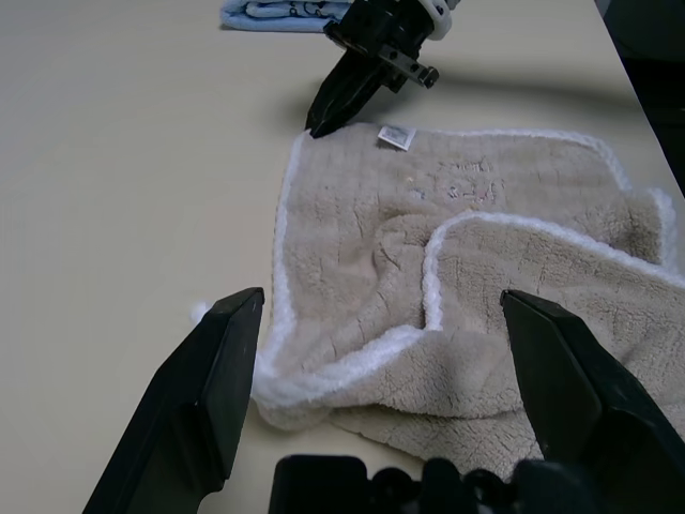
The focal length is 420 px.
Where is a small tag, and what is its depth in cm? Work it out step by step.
Pixel: (398, 136)
Edge pixels: (383, 127), (411, 140)
Apparent size = √((411 - 383)² + (140 - 127)²) = 31 px
Physical size ≈ 2.5 cm
Distance from the camera = focal length · physical size / apparent size = 420 · 2.5 / 31 = 33.9 cm
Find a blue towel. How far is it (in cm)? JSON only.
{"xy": [268, 16], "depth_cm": 48.4}
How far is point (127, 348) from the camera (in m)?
0.22
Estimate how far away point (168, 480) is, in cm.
6.9
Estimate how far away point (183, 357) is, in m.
0.08
